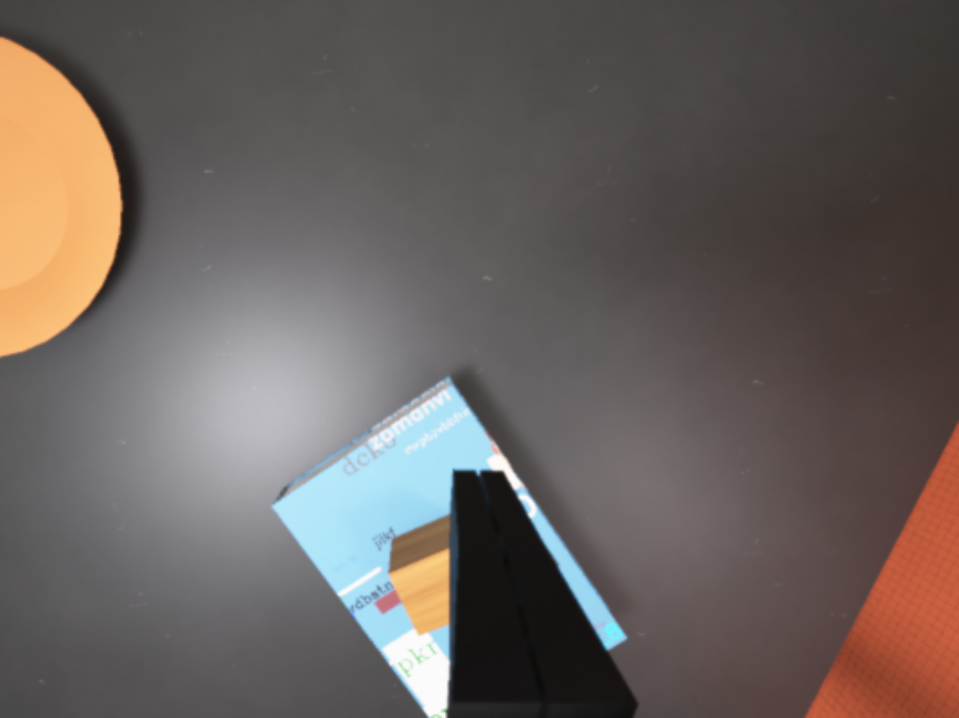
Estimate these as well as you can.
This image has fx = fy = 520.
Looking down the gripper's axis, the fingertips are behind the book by 13.3 centimetres.
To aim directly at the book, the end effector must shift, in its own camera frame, down.
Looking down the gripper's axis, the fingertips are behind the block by 9.0 centimetres.
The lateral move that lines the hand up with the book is 2.1 centimetres left.
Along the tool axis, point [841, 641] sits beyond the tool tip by 11.7 centimetres.
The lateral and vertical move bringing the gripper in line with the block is 0.8 centimetres left and 14.2 centimetres down.
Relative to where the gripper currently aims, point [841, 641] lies 26.5 centimetres right and 24.2 centimetres down.
